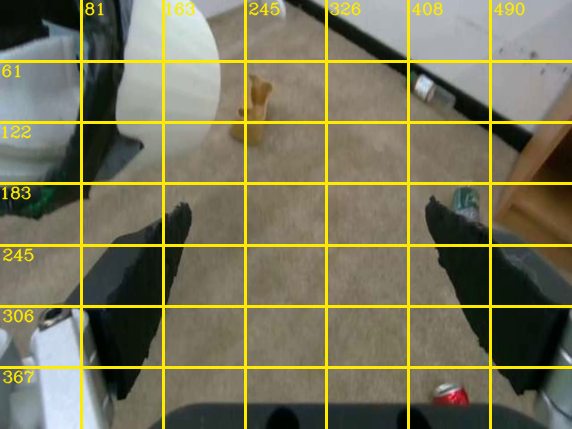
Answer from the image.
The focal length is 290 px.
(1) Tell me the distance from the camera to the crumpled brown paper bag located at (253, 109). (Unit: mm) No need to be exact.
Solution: ~788 mm
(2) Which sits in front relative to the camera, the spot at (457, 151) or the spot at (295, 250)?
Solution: the spot at (295, 250)
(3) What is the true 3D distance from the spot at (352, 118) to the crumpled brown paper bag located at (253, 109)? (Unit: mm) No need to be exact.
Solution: ~327 mm
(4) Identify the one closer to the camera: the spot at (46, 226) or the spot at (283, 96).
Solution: the spot at (46, 226)
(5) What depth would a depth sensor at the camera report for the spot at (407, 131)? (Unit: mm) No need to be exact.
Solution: ~913 mm
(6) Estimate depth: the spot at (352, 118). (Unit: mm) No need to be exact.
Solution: ~920 mm
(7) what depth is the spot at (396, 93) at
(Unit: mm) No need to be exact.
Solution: ~1022 mm
